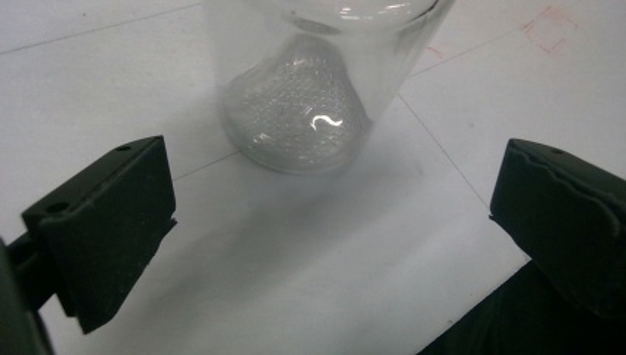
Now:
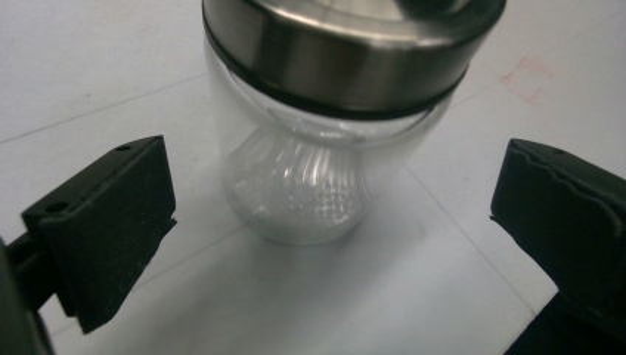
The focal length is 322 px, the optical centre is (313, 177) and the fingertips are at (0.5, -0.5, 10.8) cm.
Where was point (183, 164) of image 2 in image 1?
[179, 89]
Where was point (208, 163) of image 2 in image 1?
[204, 89]
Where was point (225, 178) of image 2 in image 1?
[221, 104]
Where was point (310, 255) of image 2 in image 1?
[304, 184]
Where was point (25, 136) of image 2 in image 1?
[19, 51]
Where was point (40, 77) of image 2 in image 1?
out of view
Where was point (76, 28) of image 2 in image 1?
out of view
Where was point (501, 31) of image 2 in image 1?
out of view
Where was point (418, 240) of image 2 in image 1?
[416, 180]
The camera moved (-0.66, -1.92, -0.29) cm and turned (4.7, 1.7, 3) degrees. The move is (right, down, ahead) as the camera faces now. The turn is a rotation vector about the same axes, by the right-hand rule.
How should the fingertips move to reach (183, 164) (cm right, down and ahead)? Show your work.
Match in image 1: (179, 89)
Lens distortion: small
With the camera's turn undone = (179, 89) rotated by (-4.7, -1.7, -3) degrees = (166, 123)
Shift in y = 123 − 164 = -41 px
Pixels from centre = 123 − 177 = -54 px
Depth = (focal length × move down − pixels from centre × move ahead) ÷ shift = (322 × (-1.92) − (-54) × (-0.29)) ÷ (-41) = (-618.24 − 15.66) ÷ (-41) = -633.9 ÷ (-41) = 15.5 cm
Right of the camera = (x − centre x) × depth ÷ focal length = (183 − 313) × 15.5 ÷ 322 = -6.3 cm
Down from the camera = (y − centre y) × depth ÷ focal length = (164 − 177) × 15.5 ÷ 322 = -0.6 cm
Offset = (right, down, depth) − fingertips = (-6.3, -0.6, 15.5) − (0.5, -0.5, 10.8) = (-6.8, -0.1, 4.7) cm
Between the fingers? no
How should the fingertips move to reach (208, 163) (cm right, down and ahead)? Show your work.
Match in image 1: (204, 89)
Lens distortion: small
With the camera's turn undone = (204, 89) rotated by (-4.7, -1.7, -3) degrees = (192, 122)
Shift in y = 122 − 163 = -41 px
Pixels from centre = 122 − 177 = -55 px
Depth = (focal length × move down − pixels from centre × move ahead) ÷ shift = (322 × (-1.92) − (-55) × (-0.29)) ÷ (-41) = (-618.24 − 15.95) ÷ (-41) = -634.19 ÷ (-41) = 15.5 cm
Right of the camera = (x − centre x) × depth ÷ focal length = (208 − 313) × 15.5 ÷ 322 = -5.1 cm
Down from the camera = (y − centre y) × depth ÷ focal length = (163 − 177) × 15.5 ÷ 322 = -0.7 cm
Offset = (right, down, depth) − fingertips = (-5.1, -0.7, 15.5) − (0.5, -0.5, 10.8) = (-5.6, -0.2, 4.7) cm
Between the fingers? no
